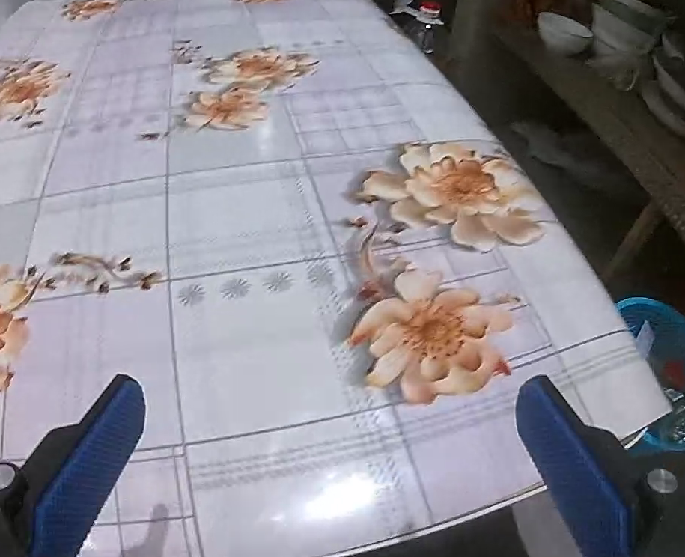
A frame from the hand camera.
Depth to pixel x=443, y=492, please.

19 cm

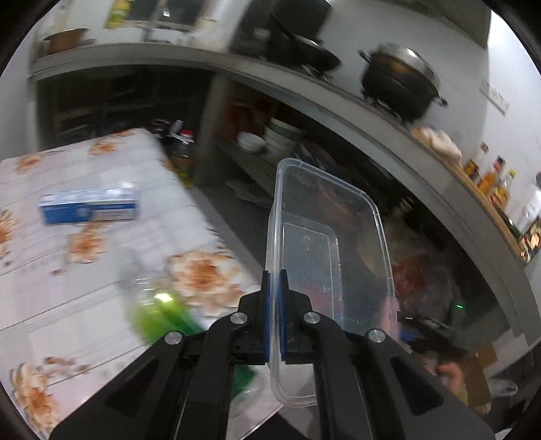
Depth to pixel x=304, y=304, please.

9 cm

